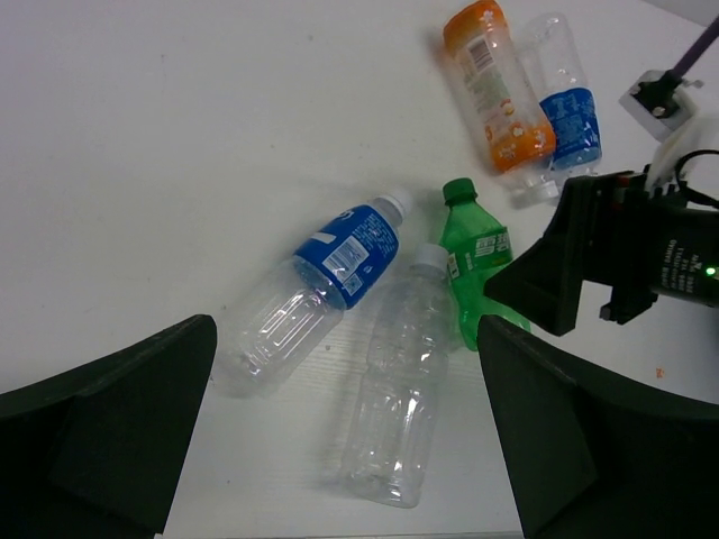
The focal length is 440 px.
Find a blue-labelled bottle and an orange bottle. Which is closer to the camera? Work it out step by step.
Blue-labelled bottle: at (273, 328), depth ≈ 35.2 cm
Orange bottle: at (518, 128), depth ≈ 43.0 cm
Comparison: 35.2 < 43.0
Closer to the camera: blue-labelled bottle
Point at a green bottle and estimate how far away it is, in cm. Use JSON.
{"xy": [475, 238], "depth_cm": 38.0}
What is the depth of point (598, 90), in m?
0.55
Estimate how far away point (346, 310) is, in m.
0.38
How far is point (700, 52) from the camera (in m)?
0.24
